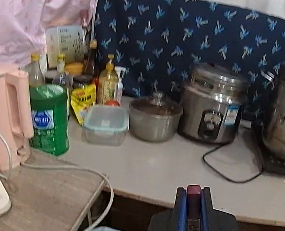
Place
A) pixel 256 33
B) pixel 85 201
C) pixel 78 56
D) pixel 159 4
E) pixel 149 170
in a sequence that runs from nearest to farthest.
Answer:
pixel 85 201
pixel 149 170
pixel 256 33
pixel 159 4
pixel 78 56

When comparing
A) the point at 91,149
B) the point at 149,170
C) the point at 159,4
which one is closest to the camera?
the point at 149,170

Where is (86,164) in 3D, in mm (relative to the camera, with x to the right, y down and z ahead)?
(-163, 134, 632)

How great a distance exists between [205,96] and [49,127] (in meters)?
0.489

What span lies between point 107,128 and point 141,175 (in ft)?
0.603

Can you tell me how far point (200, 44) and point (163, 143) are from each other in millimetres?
464

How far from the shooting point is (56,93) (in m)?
0.602

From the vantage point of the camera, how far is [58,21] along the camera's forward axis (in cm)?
86.0

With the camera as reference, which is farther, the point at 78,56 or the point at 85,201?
the point at 78,56

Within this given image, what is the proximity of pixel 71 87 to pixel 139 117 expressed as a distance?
0.300 metres

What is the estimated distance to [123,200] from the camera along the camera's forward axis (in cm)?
57.9

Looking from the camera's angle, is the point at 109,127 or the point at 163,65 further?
the point at 163,65

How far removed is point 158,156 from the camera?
2.312 feet

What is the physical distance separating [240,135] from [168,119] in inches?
14.56

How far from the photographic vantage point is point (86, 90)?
85.4cm

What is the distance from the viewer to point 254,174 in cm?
65.3

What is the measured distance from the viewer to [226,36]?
885 mm

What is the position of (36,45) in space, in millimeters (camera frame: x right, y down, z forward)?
(-404, -260, 761)

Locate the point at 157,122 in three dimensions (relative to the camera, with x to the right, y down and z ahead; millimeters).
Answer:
(48, 22, 751)

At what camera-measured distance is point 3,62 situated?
603 mm

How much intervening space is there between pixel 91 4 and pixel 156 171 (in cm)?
81.2

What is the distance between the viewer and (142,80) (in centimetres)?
112.7
